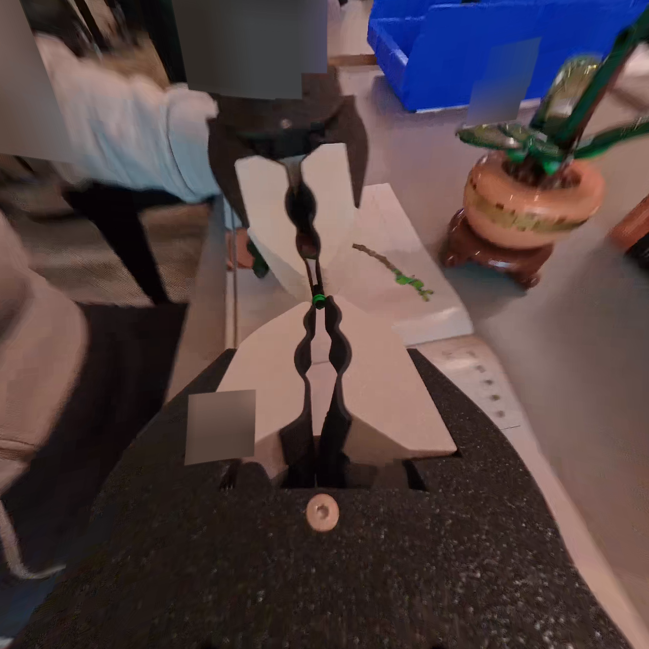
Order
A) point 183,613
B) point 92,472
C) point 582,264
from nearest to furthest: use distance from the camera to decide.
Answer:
point 183,613 < point 582,264 < point 92,472

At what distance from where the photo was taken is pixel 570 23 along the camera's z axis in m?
0.327

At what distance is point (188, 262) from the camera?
124.7cm

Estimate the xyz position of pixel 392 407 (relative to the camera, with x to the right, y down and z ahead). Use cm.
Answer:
(1.8, 2.2, 7.4)

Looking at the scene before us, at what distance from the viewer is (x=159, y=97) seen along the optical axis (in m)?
0.228

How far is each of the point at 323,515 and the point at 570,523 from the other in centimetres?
16.3

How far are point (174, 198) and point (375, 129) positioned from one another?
0.276 metres

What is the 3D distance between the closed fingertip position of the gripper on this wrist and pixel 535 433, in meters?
0.147

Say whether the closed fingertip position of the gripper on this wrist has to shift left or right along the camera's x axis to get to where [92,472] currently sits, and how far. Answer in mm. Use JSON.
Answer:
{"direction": "left", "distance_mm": 214}

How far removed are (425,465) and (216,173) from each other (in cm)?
16.8

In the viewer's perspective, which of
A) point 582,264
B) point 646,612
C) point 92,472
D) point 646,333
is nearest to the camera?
point 646,612

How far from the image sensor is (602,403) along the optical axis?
16.9 centimetres

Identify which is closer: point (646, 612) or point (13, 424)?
point (646, 612)

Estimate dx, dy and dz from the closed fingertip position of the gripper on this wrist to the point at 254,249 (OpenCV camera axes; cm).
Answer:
(-5.7, -5.1, 8.2)

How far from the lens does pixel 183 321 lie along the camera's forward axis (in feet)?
1.214

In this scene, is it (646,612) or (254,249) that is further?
(254,249)

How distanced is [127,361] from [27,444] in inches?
4.49

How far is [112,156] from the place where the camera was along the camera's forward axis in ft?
0.816

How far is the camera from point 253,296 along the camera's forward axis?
0.222 m

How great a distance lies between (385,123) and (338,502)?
46.4cm

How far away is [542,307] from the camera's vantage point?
20.9cm

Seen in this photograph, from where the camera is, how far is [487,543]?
0.150ft

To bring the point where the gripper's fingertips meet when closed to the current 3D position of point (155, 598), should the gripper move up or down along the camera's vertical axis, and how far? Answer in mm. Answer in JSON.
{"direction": "down", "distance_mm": 51}

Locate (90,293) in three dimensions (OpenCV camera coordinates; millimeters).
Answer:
(-1007, -133, 1171)

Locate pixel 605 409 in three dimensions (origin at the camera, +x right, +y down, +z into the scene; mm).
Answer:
(172, 52, 167)

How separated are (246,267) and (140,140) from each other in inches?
5.51
